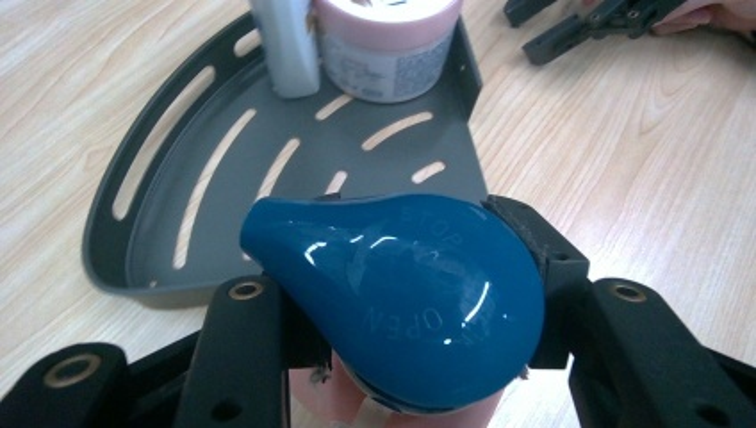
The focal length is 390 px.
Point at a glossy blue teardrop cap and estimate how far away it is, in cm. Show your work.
Position in the image: (405, 270)
Edges: (344, 200), (504, 385)
Size in pixels = √((504 − 344)² + (385 − 200)²) = 245 px
Real size ≈ 4.8 cm
Depth = focal length × real size ÷ size in pixels = 390 × 4.8 ÷ 245 = 7.6 cm
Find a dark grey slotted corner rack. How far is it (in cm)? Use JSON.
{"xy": [129, 245], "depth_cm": 22.3}
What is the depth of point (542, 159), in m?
0.26
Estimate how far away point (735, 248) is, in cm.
24.4
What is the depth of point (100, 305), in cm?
21.5
